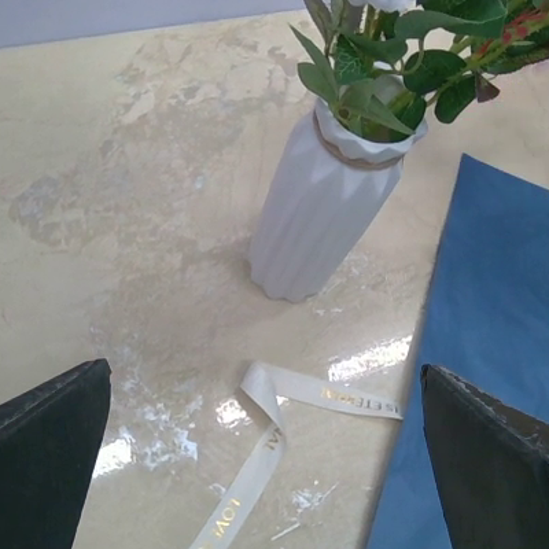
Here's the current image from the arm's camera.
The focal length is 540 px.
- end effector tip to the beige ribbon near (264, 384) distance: 0.315m
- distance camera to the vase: 0.326m
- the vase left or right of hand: right
